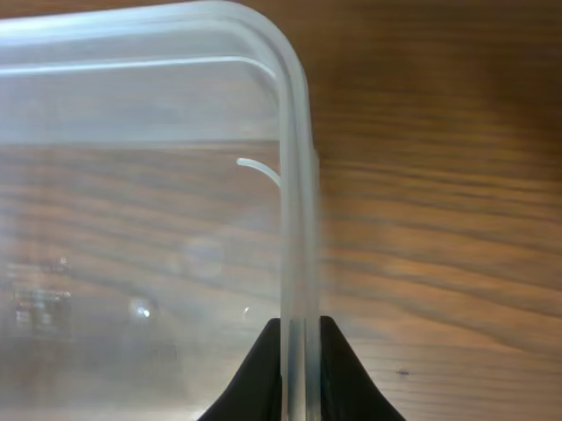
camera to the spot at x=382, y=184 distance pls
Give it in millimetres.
Around 198 millimetres.
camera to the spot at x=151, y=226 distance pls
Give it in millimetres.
Around 212 millimetres.
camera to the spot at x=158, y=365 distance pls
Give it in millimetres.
Around 213 millimetres.
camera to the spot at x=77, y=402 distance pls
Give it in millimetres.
Around 219 millimetres.
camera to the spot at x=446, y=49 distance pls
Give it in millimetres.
Around 194 millimetres.
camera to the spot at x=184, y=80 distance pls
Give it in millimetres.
Around 205 millimetres.
